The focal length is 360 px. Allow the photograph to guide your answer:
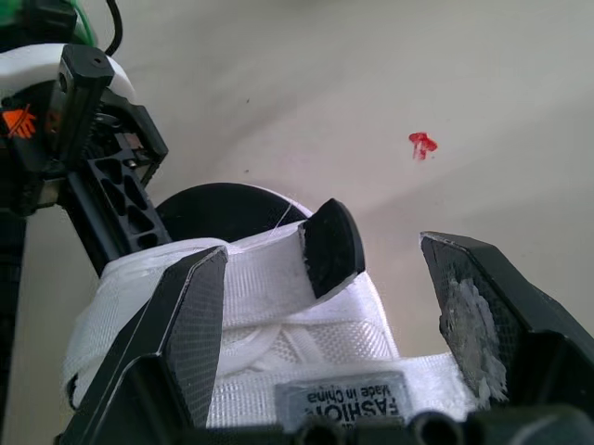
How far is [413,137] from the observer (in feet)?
0.59

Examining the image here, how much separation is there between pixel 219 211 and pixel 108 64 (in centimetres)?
9.3

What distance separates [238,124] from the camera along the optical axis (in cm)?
22.4

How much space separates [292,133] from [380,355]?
0.460 feet

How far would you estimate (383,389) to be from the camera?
0.10 m

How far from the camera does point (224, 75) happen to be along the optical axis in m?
0.24

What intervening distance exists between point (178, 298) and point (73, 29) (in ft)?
0.44

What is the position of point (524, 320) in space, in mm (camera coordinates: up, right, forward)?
(-16, 39, 62)

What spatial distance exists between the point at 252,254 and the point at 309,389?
0.164 ft

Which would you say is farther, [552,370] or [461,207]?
[461,207]

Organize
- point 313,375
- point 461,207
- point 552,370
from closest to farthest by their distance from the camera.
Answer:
1. point 552,370
2. point 313,375
3. point 461,207

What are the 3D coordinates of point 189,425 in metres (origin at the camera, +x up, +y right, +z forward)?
(-0.039, -0.021, 0.070)

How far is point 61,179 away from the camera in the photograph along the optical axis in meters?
0.14

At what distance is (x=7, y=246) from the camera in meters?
0.23

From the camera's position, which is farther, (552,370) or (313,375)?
(313,375)

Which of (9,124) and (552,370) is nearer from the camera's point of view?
(552,370)

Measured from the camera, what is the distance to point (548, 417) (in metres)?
0.05

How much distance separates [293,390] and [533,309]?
7.0cm

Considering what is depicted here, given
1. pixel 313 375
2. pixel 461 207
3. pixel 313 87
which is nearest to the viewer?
pixel 313 375

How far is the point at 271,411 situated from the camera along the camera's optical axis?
102 millimetres

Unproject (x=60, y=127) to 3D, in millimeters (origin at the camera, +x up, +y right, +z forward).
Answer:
(34, -81, 121)

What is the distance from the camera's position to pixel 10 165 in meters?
0.13

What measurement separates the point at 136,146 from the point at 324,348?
113mm
